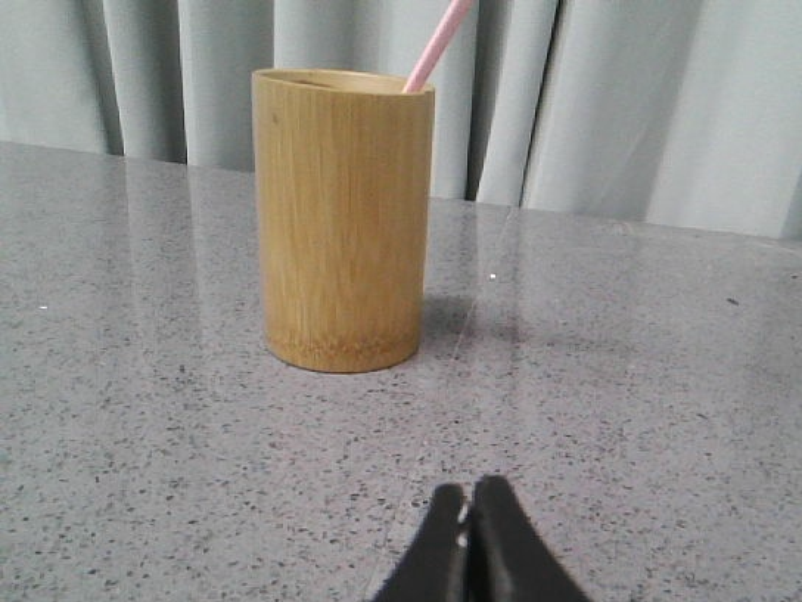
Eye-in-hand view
The real-world length of the yellow-brown bamboo cylinder comes to approximately 14.7 centimetres.
The depth of the yellow-brown bamboo cylinder is 29.6 centimetres.
Width-wise, the yellow-brown bamboo cylinder comes in at 7.4 centimetres.
